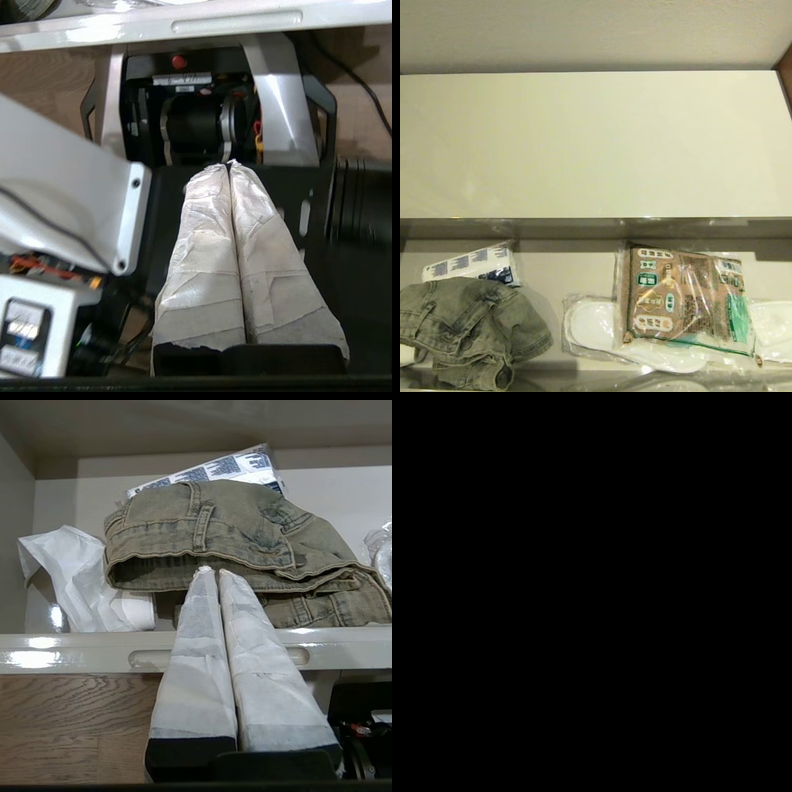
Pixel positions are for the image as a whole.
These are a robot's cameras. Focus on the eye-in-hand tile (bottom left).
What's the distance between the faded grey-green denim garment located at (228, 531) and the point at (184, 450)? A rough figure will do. In the real scene, the faded grey-green denim garment located at (228, 531) and the point at (184, 450) are separated by 236 millimeters, point to point.
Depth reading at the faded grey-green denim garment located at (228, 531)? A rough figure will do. The faded grey-green denim garment located at (228, 531) lies at roughly 326 millimeters from the camera.
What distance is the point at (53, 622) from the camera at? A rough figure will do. In this image, the depth of the point at (53, 622) is roughly 468 millimeters.
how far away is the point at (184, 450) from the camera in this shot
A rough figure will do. The distance from the camera to the point at (184, 450) is 505 millimeters.
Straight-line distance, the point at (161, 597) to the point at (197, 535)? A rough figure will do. Straight-line distance, the point at (161, 597) to the point at (197, 535): 126 millimeters.
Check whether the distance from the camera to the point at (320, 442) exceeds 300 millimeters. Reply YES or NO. YES
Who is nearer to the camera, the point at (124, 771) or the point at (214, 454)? Measured from the camera, the closer of the point at (124, 771) and the point at (214, 454) is the point at (214, 454).
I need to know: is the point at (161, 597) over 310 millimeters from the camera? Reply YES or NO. YES
